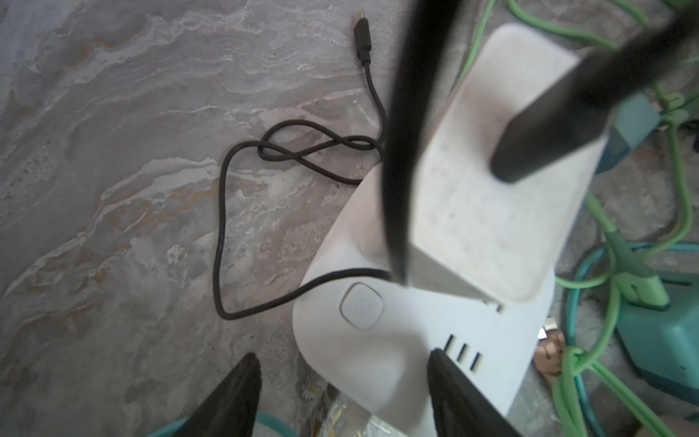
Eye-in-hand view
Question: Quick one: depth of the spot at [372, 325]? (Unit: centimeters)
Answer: Its depth is about 10 centimeters.

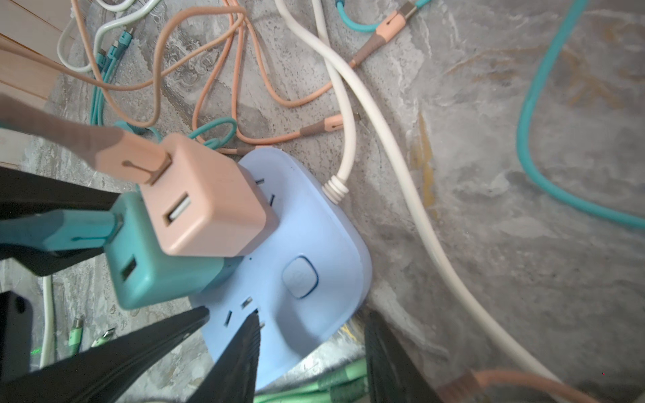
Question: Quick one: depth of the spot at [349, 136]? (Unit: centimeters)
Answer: Its depth is about 12 centimeters.

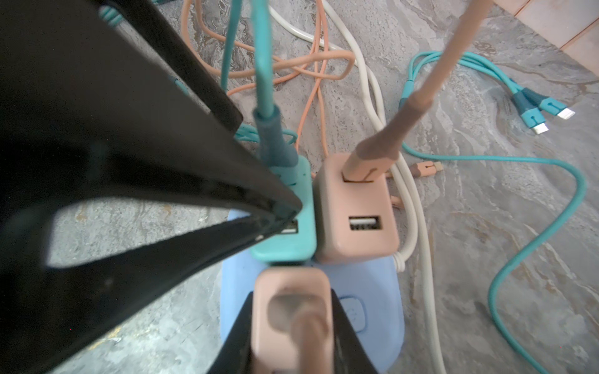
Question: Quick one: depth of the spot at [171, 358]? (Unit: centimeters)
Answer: Its depth is about 13 centimeters.

